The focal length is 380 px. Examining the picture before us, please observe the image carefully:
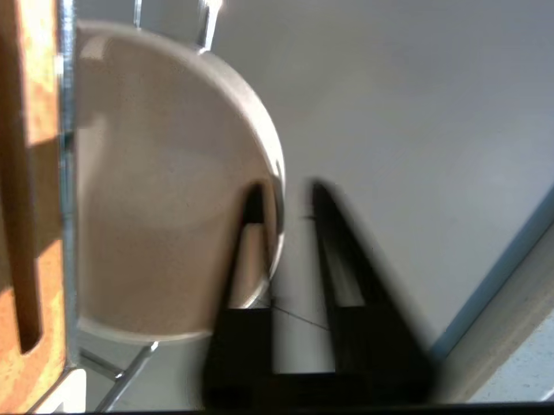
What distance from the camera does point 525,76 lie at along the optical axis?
21.0 centimetres

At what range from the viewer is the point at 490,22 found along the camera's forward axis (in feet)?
0.66

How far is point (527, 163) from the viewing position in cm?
22.9

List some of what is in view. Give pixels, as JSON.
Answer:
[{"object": "bowl", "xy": [157, 184]}]

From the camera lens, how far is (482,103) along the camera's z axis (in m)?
0.22

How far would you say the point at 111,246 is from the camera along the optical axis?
166 millimetres

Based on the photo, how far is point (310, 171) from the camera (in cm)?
26.3

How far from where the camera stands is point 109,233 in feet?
0.54

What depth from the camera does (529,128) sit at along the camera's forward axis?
0.22m
